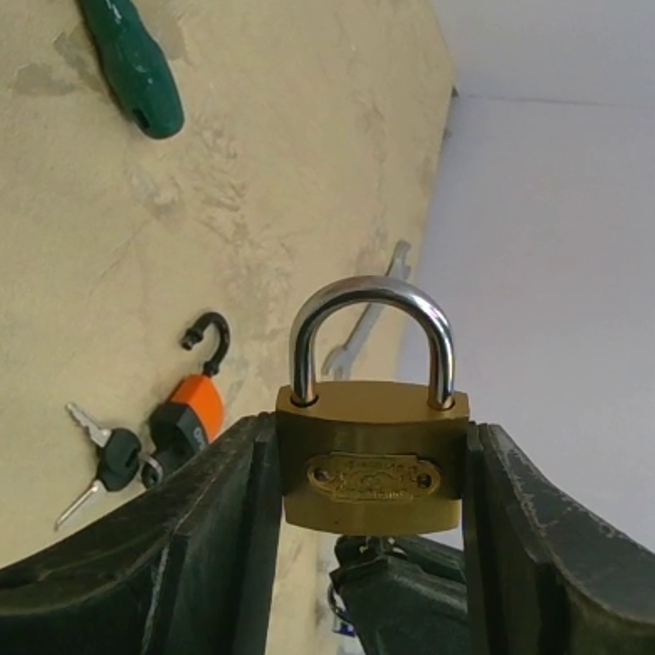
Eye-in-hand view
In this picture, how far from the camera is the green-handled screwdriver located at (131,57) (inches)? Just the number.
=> 12.7
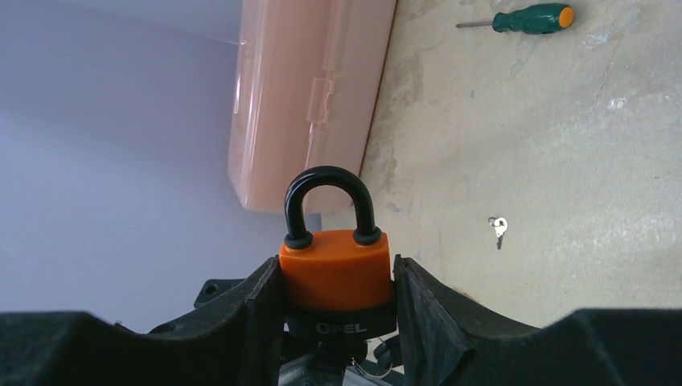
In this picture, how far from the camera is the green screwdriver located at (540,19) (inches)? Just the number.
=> 12.8
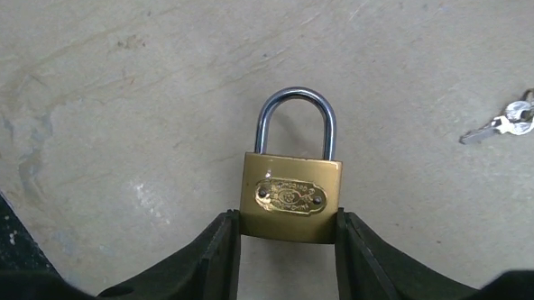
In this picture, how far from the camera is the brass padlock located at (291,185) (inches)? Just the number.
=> 5.6
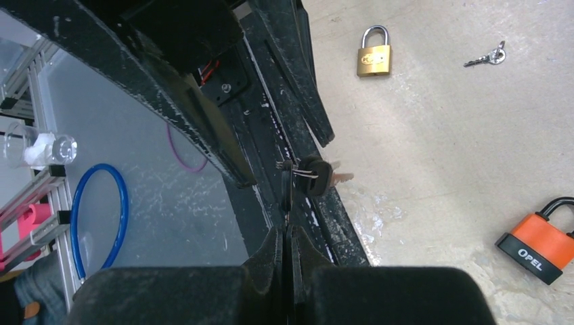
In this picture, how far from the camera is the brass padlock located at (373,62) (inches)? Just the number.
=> 13.0
